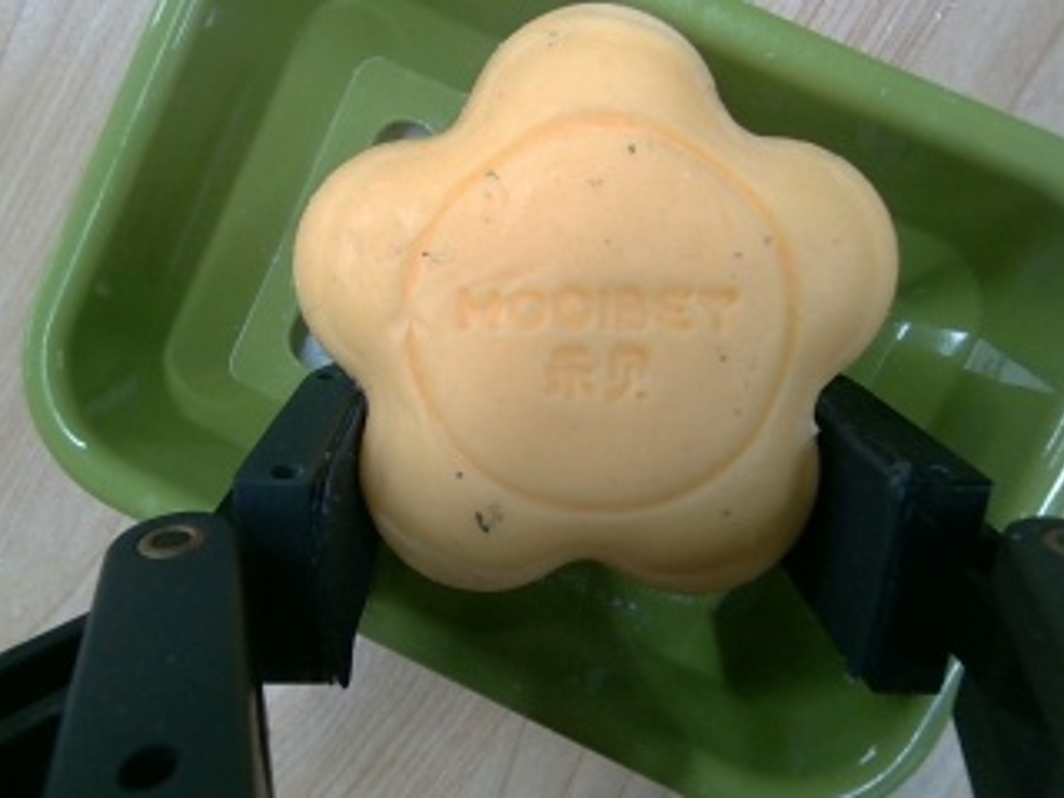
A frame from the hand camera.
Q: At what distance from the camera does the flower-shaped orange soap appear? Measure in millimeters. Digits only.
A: 61
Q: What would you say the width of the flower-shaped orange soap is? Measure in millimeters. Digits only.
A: 55
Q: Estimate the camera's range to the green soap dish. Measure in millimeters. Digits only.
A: 101
